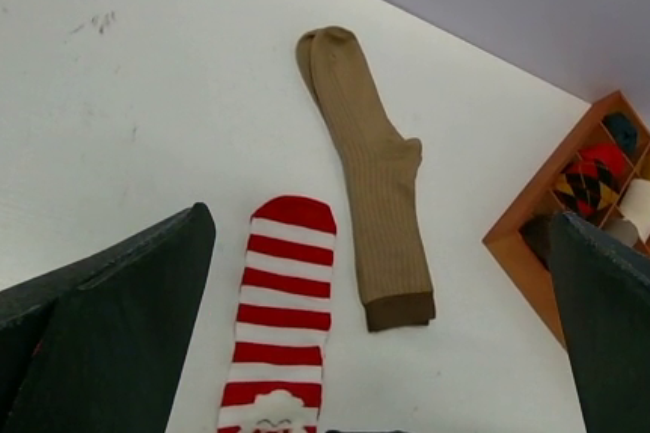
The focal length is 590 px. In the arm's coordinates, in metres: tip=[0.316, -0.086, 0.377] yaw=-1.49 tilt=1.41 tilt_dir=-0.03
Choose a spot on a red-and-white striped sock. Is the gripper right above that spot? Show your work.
Red-and-white striped sock: at (272, 394)
Going straight down, the gripper lands at: (106, 374)
Error right in the picture ≈ 0.118 m
Error up in the picture ≈ -0.007 m
Picture right, in the arm's axes = (cos(yaw), sin(yaw)) = (cos(-1.49), sin(-1.49)) = (0.081, -0.997)
Picture up, in the arm's axes = (-sin(yaw), cos(yaw)) = (0.997, 0.081)
Move = error right * picture right + error up * picture up = 0.118 * (0.081, -0.997) + (-0.007) * (0.997, 0.081) = (0.003, -0.118) m
Goal = tip + move = (0.316, -0.086) + (0.003, -0.118) = (0.319, -0.204) m
Distance to move = sqrt(0.003^2 + (-0.118)^2) = 0.118 m
Lined up (within 0.02 m)? 0.118 >= 0.02, so no
